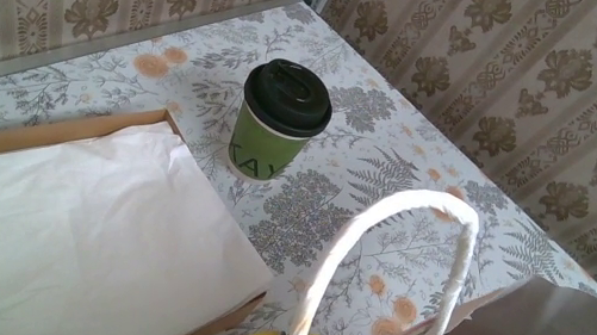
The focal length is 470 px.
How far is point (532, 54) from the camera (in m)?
0.648
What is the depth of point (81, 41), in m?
0.557
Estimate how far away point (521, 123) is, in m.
0.697
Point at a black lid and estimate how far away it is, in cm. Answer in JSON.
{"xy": [285, 93], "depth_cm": 43.0}
